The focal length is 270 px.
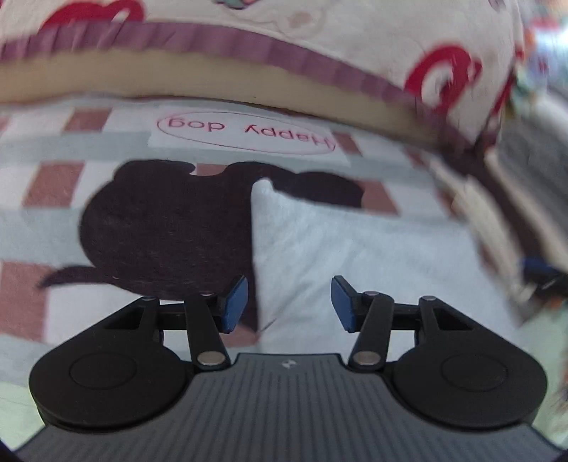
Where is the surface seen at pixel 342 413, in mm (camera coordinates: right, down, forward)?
(12, 39, 45)

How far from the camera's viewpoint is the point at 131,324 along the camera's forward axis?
0.08 m

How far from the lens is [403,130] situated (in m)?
0.56

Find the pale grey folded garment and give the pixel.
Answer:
[355, 256]

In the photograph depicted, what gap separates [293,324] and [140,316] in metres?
0.14

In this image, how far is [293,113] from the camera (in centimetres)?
45.7

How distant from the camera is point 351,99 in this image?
470mm

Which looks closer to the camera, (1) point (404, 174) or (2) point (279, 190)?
(2) point (279, 190)

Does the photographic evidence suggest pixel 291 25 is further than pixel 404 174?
No

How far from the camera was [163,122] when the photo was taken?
32.6 centimetres

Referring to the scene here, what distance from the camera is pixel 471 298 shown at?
0.855ft

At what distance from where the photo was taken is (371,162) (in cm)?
44.3

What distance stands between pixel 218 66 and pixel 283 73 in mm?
108

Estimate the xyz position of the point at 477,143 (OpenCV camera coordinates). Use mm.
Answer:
(567, -241, 607)

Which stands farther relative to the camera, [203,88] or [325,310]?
[203,88]

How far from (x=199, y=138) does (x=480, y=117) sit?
71.7 cm

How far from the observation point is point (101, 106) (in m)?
0.31

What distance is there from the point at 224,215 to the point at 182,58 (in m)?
0.28

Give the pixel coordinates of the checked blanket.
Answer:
(53,227)
